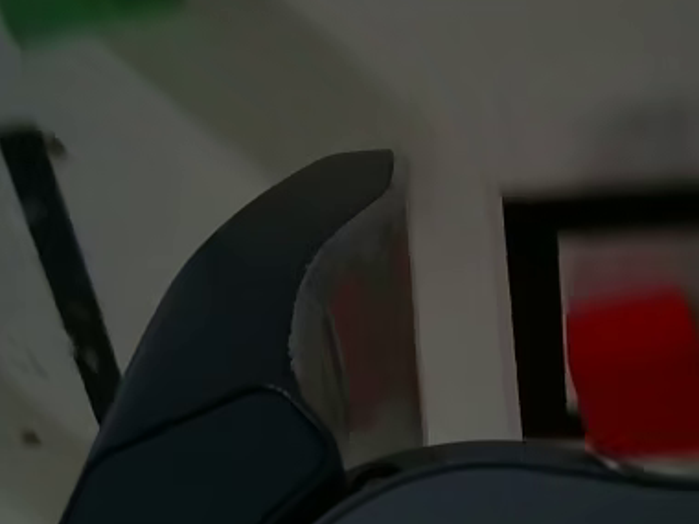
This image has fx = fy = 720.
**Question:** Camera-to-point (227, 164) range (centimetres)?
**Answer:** 26.8 cm.

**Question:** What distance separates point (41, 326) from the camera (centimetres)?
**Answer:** 32.3 cm.

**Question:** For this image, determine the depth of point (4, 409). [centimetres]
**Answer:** 35.0 cm.

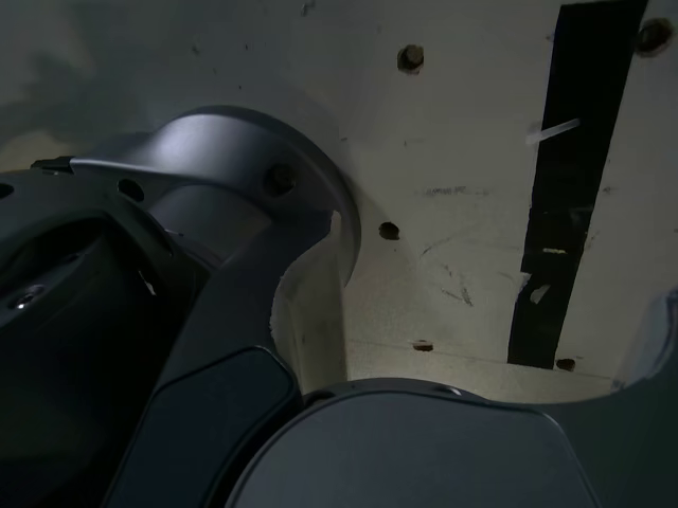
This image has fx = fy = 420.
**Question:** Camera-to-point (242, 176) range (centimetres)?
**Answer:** 15.8 cm.

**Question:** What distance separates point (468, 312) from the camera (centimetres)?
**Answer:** 19.2 cm.

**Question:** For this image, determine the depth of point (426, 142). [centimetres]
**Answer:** 14.9 cm.

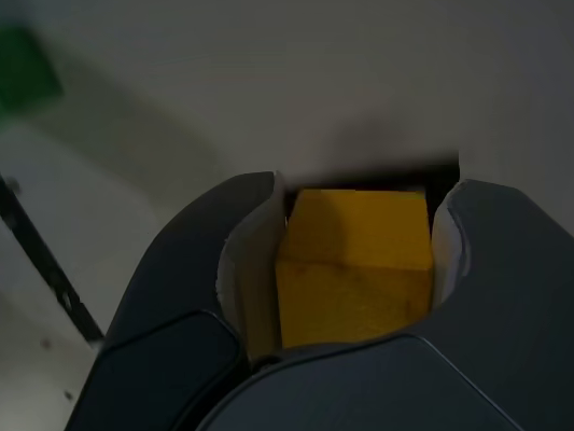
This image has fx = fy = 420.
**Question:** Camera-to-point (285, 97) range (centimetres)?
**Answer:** 21.3 cm.

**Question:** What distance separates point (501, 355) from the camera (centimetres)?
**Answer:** 6.3 cm.

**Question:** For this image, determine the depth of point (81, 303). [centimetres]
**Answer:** 31.3 cm.

